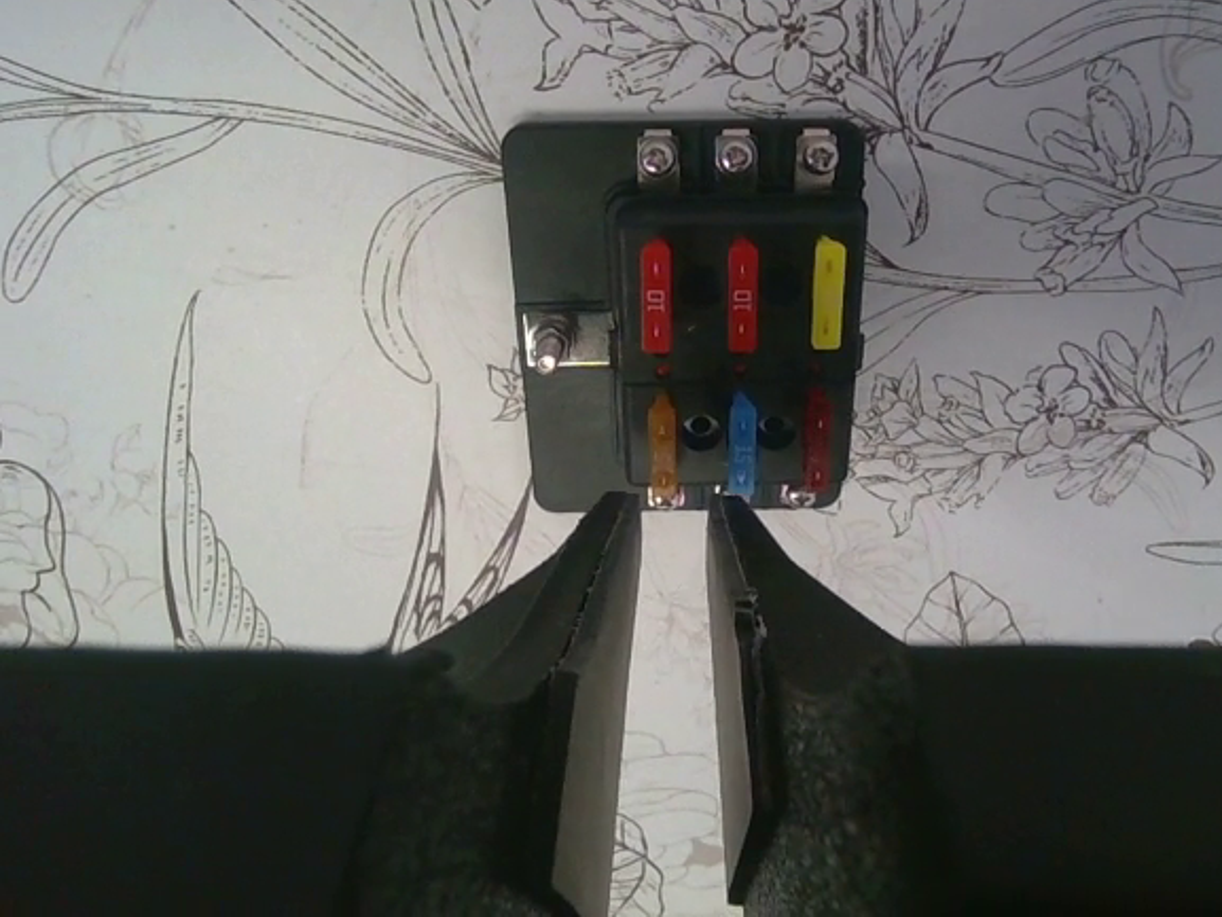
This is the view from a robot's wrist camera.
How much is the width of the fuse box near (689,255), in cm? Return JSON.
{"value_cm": 6.9}
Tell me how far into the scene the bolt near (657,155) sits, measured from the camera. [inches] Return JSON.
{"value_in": 6.2}
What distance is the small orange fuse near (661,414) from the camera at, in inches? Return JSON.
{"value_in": 6.4}
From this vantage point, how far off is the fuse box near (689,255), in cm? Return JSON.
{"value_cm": 15.4}
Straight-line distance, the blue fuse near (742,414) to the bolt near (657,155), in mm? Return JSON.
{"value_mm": 52}
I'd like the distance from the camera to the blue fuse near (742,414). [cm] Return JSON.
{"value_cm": 16.1}
